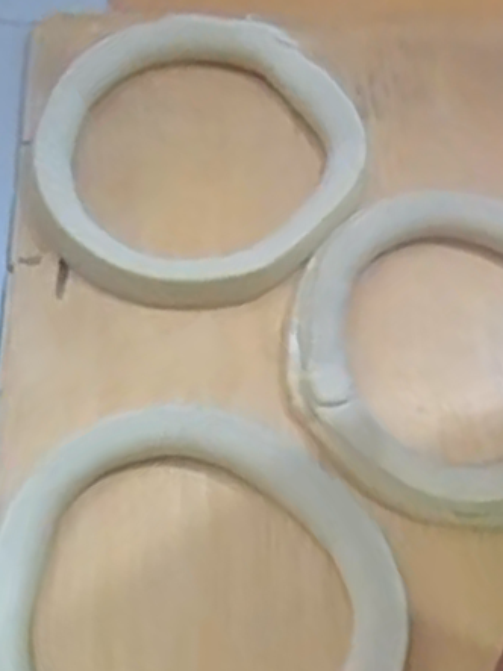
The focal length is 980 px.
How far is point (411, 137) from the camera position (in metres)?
0.72

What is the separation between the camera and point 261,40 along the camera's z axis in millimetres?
759

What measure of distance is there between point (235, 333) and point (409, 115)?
223 mm

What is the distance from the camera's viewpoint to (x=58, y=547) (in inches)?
21.50

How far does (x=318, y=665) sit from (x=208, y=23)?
0.48 m

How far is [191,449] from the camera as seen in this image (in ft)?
1.94

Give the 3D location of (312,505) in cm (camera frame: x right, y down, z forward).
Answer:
(3.6, 10.1, 58.3)

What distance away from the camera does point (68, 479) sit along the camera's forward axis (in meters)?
0.56

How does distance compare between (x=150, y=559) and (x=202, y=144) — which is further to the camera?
(x=202, y=144)

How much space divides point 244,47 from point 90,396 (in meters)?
0.31

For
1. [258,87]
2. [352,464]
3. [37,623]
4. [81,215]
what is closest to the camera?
[37,623]

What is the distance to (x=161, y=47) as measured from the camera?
0.74 metres

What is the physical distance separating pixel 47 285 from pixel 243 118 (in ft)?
0.65

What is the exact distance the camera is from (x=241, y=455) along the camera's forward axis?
0.59m

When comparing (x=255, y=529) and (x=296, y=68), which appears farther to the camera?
(x=296, y=68)

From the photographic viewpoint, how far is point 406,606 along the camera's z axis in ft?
1.78

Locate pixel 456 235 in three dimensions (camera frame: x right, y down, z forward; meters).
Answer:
(0.140, -0.068, 0.685)

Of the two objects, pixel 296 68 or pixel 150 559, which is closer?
pixel 150 559

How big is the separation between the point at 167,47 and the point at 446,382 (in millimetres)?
332

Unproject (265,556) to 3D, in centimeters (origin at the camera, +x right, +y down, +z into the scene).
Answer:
(0.8, 12.9, 56.6)

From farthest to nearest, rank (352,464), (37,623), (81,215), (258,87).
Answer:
1. (258,87)
2. (81,215)
3. (352,464)
4. (37,623)

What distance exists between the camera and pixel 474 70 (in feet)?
2.49

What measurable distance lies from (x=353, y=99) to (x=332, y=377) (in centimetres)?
24.7
